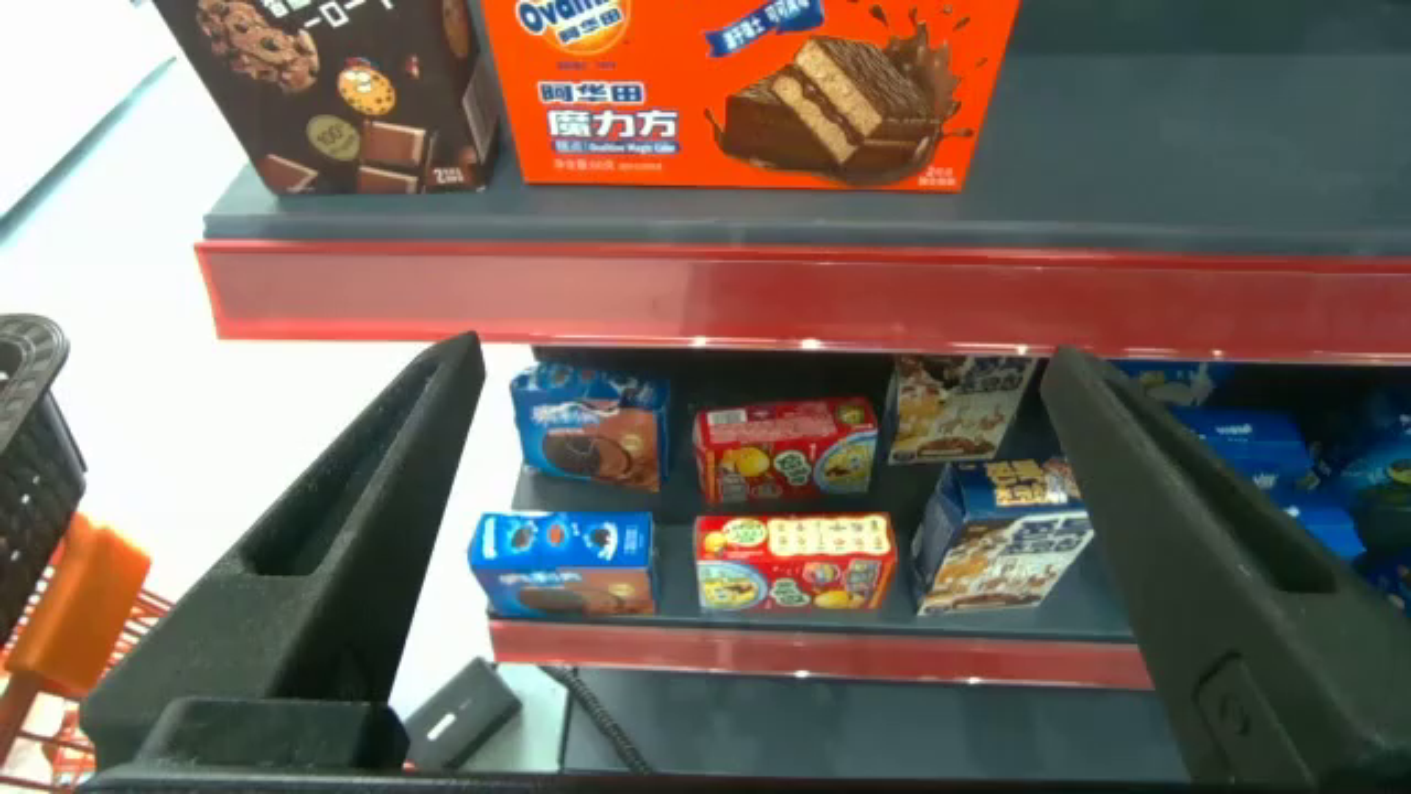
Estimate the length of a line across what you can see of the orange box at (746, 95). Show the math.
Physical span ≈ 16.9 cm
Opposite edges: (505, 95), (988, 95)
Apparent span = 988 - 505 = 483 px
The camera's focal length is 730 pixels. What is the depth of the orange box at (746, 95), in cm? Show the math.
Distance from the camera = focal length * physical span / apparent span = 730 * 16.9 / 483 = 25.5 cm
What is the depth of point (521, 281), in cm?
27.8
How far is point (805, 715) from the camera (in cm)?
97.0
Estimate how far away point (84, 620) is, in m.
0.34
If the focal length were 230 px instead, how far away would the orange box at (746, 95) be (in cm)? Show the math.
Distance from the camera = focal length * physical span / apparent span = 230 * 16.9 / 483 = 8.0 cm
